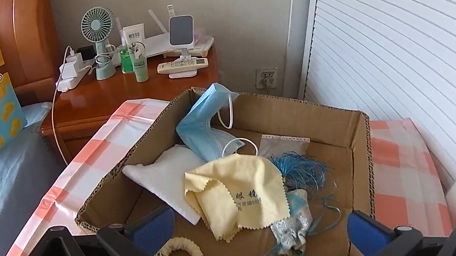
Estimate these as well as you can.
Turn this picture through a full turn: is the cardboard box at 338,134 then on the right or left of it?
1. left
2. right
2
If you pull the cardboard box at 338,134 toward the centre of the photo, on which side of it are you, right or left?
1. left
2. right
1
